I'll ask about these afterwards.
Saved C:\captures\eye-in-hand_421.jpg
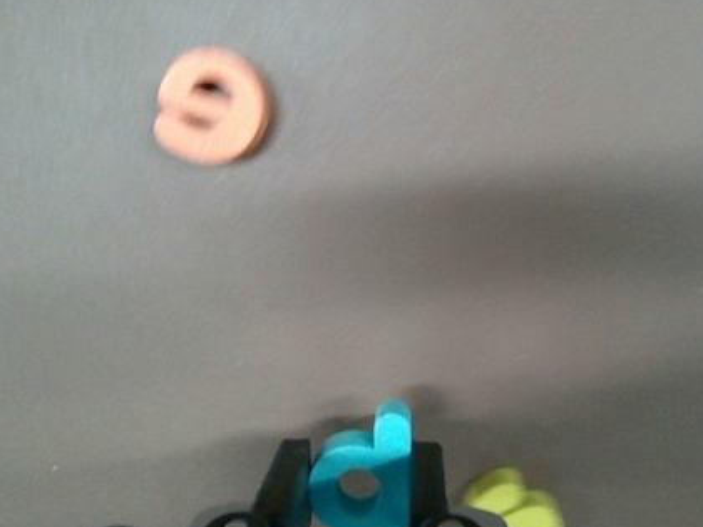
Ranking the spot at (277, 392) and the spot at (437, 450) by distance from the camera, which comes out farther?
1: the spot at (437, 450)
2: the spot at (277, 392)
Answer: 2
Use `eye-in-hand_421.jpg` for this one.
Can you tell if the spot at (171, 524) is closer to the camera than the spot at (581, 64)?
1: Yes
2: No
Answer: 2
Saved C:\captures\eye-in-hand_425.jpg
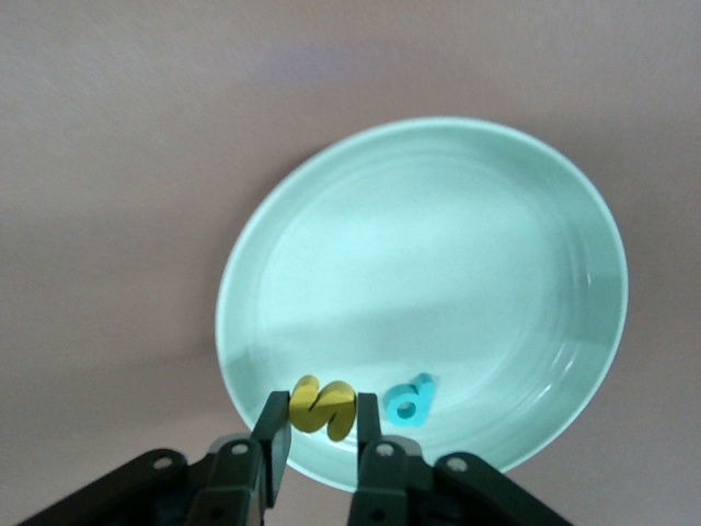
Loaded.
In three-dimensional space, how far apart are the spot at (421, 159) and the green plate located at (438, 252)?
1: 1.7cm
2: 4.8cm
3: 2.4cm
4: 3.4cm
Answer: 2
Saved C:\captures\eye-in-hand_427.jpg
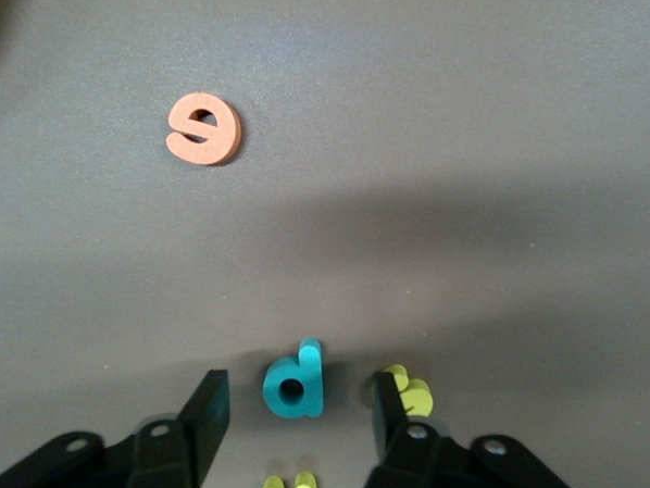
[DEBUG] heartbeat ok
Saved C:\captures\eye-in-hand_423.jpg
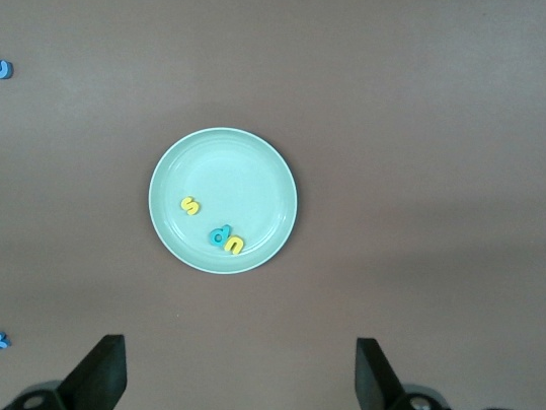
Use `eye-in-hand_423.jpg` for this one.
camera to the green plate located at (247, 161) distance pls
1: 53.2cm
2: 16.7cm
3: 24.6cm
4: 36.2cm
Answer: 1
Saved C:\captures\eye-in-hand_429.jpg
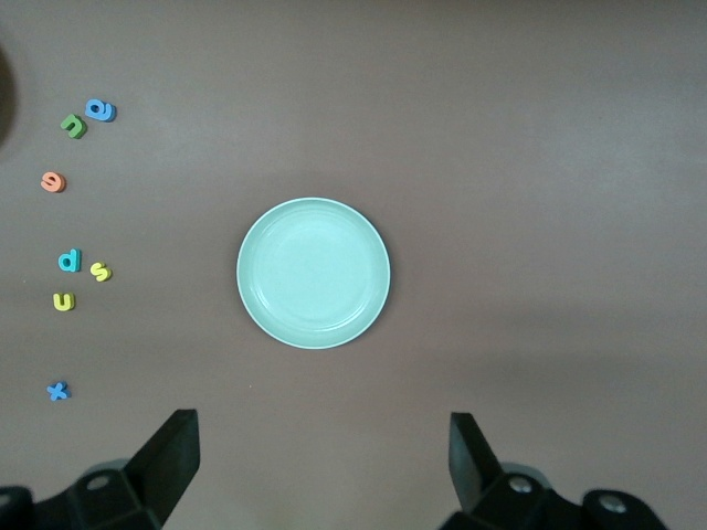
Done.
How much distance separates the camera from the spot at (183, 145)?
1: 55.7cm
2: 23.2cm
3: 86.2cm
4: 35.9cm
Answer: 1
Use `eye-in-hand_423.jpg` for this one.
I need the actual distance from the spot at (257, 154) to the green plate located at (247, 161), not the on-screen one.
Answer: 1.8cm
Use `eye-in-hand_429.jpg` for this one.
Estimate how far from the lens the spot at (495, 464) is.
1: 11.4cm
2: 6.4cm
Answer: 1
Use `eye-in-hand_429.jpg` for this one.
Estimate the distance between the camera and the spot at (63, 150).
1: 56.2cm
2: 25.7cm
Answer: 1
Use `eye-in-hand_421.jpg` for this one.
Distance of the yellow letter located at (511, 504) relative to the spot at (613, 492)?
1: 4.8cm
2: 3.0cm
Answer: 2
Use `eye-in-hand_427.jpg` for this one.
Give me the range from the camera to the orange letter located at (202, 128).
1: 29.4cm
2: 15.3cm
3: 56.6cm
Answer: 2
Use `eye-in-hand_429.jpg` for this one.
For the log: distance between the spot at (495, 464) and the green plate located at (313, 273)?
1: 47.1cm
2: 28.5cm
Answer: 1
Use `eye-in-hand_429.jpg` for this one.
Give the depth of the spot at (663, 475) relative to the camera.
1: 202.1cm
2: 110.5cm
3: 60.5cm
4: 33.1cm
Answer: 3
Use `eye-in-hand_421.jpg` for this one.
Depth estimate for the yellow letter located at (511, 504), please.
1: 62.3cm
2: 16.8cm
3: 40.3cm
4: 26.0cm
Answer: 2
